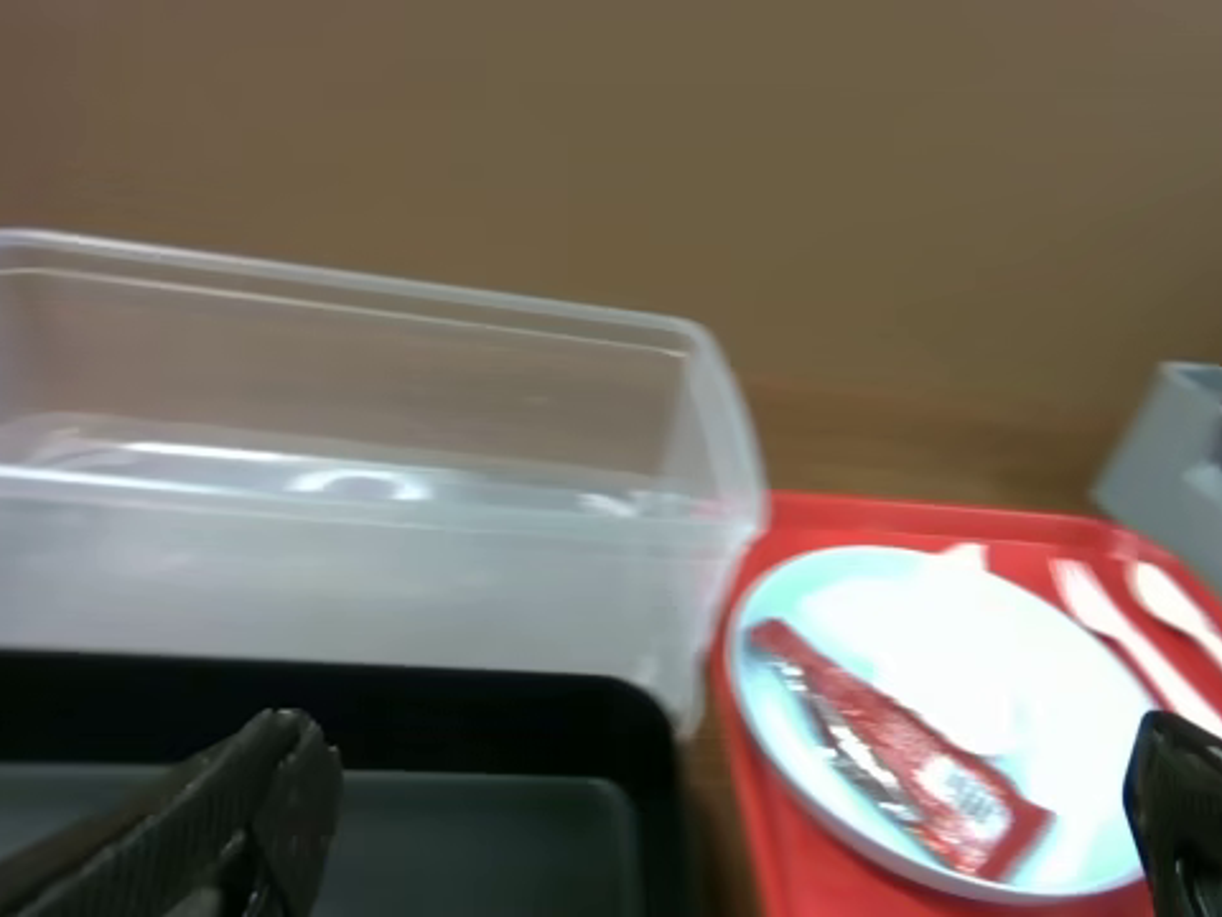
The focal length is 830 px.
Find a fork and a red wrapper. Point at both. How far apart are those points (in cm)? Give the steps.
Fork: pixel (1095, 612), depth ≈ 43.3 cm
Red wrapper: pixel (976, 826), depth ≈ 29.5 cm
Difference in the image plane ≈ 11.6 cm
Depth difference = 43.3 - 29.5 = 13.8 cm
Total distance = √(difference in the image plane² + depth difference²) = √(11.6² + 13.8²) = 18.0 cm
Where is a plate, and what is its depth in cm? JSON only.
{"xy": [1067, 699], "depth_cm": 37.0}
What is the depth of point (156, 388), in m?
0.383
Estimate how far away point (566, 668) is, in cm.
28.2
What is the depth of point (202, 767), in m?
0.075
